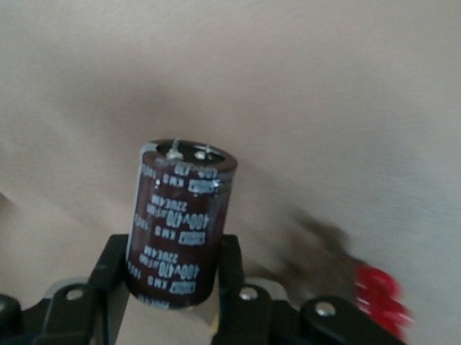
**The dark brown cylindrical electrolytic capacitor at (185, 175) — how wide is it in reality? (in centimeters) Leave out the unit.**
2.6

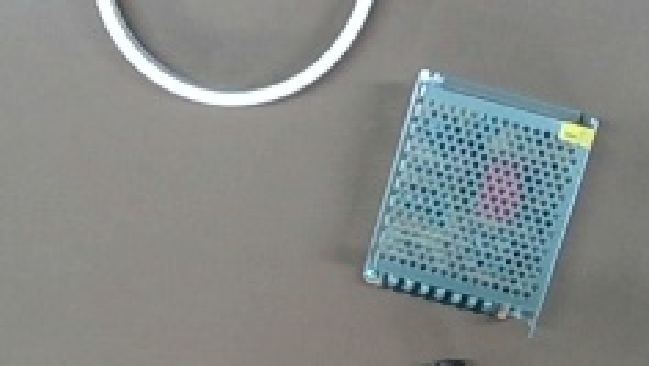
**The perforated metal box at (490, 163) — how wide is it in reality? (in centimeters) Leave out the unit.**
10.3

